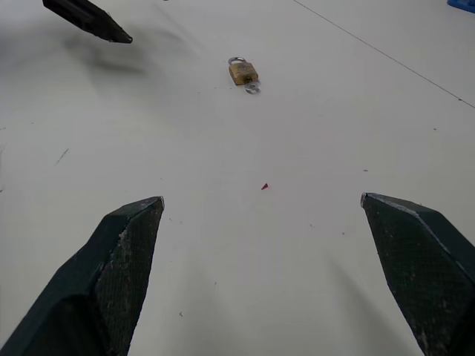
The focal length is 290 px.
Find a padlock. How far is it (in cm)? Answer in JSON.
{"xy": [243, 73], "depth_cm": 27.2}
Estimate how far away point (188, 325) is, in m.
0.123
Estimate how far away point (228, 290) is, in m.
0.143
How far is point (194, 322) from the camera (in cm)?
12.5
